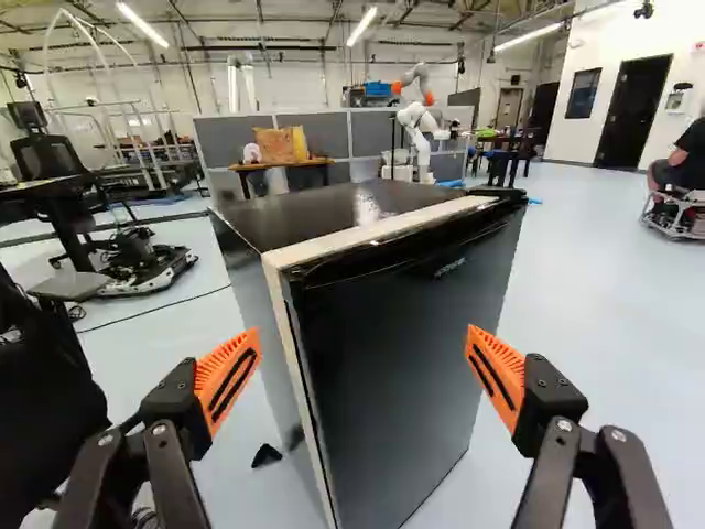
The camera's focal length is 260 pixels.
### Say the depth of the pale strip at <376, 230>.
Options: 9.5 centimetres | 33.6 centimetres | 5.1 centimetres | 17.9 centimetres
33.6 centimetres

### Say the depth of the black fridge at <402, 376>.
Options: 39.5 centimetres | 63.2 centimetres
39.5 centimetres

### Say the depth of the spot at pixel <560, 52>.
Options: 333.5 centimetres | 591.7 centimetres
591.7 centimetres

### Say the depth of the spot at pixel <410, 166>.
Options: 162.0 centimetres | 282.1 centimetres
282.1 centimetres

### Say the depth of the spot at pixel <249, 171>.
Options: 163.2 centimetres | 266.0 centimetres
266.0 centimetres

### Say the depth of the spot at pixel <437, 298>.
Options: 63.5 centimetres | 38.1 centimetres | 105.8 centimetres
38.1 centimetres

